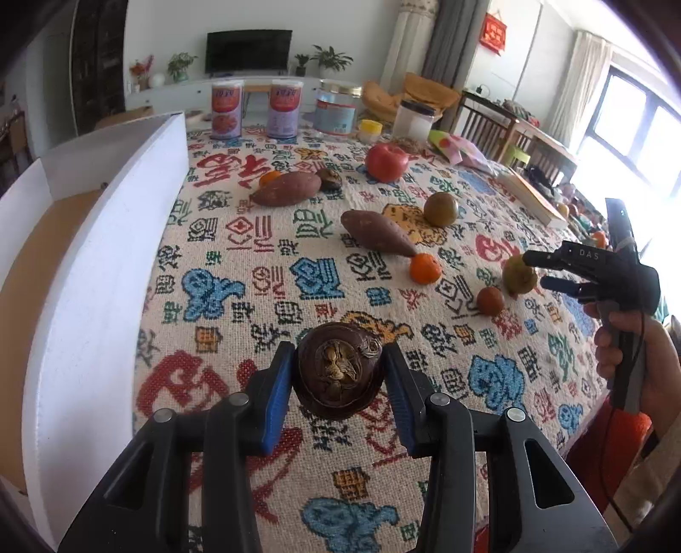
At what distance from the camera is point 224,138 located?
1.403 feet

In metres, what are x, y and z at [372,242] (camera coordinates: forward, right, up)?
(0.265, 0.036, 0.040)

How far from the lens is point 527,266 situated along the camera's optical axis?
25.4cm

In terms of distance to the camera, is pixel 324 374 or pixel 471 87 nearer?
pixel 324 374

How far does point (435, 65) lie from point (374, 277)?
2850mm

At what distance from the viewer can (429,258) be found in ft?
0.823

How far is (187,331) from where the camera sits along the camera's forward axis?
182 millimetres

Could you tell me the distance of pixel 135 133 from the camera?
0.237 metres

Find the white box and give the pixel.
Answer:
[107,272]

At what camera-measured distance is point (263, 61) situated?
6.143ft

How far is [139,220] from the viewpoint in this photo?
0.180m

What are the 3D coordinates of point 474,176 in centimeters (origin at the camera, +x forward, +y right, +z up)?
(53.4, 33.1, 25.4)

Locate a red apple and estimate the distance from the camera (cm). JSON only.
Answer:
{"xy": [385, 163], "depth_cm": 36.2}

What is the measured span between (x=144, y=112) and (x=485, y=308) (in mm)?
2915

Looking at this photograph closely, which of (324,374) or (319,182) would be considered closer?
(324,374)

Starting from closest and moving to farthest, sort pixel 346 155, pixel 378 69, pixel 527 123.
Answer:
pixel 346 155, pixel 527 123, pixel 378 69

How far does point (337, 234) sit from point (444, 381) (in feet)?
0.616

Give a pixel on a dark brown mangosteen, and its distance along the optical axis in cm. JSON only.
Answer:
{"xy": [339, 370], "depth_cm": 9.6}

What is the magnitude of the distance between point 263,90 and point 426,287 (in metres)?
2.544

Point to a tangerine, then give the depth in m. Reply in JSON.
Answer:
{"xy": [424, 269], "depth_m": 0.248}

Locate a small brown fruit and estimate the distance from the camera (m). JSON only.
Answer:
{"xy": [490, 301], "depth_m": 0.237}

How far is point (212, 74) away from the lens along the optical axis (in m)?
1.815
